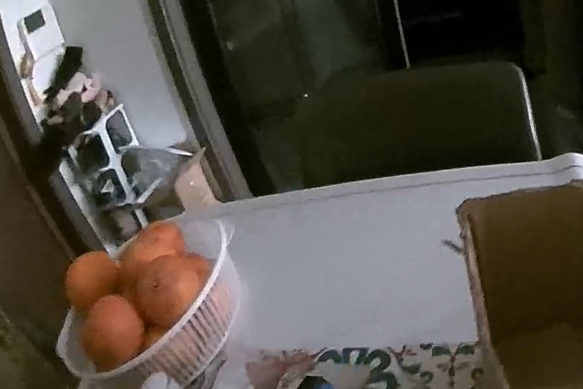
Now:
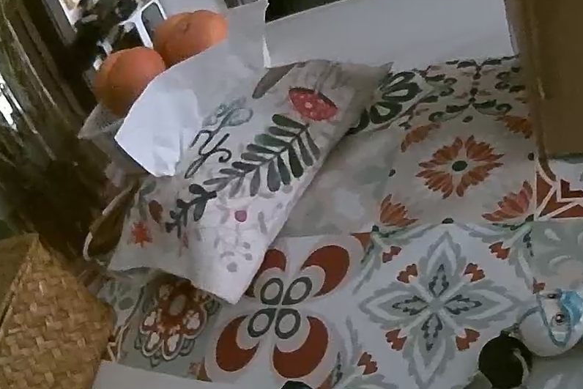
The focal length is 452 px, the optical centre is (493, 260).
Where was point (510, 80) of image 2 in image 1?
[483, 384]
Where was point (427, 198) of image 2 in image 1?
out of view
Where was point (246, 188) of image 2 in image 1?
out of view
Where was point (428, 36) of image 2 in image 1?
[399, 293]
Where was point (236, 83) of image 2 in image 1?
out of view
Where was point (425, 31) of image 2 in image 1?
[394, 282]
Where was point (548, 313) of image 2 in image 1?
out of view
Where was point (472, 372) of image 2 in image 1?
out of view
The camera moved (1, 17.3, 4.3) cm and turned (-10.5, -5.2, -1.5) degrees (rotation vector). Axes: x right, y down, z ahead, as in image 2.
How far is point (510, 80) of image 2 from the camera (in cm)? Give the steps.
In image 1: (483, 384)
Lens distortion: too large to triangulate
Depth by eye: about 32.9 cm
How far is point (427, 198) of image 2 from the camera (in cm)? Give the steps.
In image 1: out of view, so can't triangulate
Depth by eye: about 26.1 cm
